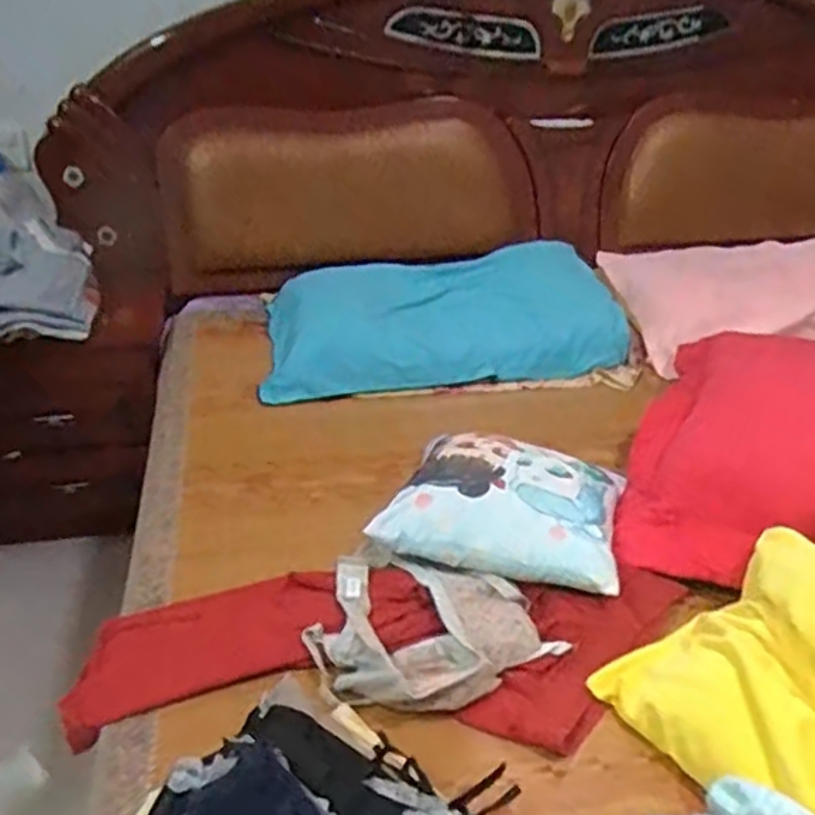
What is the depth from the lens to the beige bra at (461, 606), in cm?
90.6
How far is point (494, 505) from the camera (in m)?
1.014
